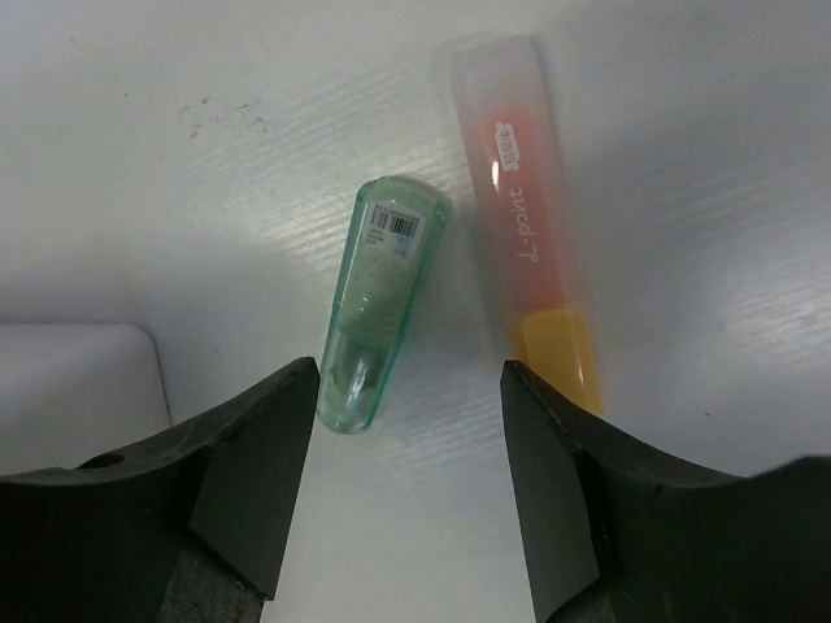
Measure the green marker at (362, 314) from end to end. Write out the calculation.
Actual span ≈ 8.6 cm
Endpoints: (324, 422), (411, 182)
Span in pixels = √((411 - 324)² + (422 - 182)²) = 255 px
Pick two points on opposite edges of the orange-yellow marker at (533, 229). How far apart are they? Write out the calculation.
Actual span ≈ 2.2 cm
Endpoints: (492, 238), (567, 223)
Span in pixels = √((567 - 492)² + (238 - 223)²) = 76 px
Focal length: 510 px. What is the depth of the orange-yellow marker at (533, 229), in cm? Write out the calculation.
Distance = focal length · actual span / span in pixels = 510 · 2.2 / 76 = 14.8 cm
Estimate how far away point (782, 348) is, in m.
0.153
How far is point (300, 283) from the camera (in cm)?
16.9
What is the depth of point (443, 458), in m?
0.180
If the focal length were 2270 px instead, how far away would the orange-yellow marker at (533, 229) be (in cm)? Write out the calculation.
Distance = focal length · actual span / span in pixels = 2270 · 2.2 / 76 = 65.7 cm
